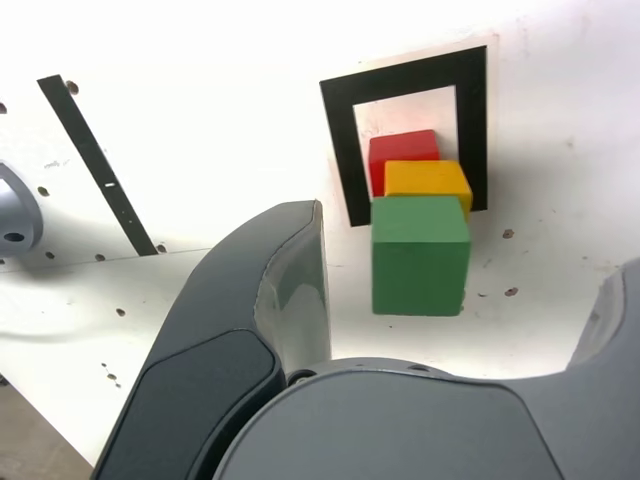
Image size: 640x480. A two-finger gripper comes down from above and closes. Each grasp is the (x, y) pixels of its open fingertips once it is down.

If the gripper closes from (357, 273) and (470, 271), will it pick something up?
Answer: Yes

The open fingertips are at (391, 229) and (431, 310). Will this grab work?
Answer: No

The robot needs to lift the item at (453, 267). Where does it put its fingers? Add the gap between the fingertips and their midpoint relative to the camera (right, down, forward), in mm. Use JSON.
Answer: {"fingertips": [[350, 239], [481, 235]], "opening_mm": 62, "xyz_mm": [47, -1, 189]}

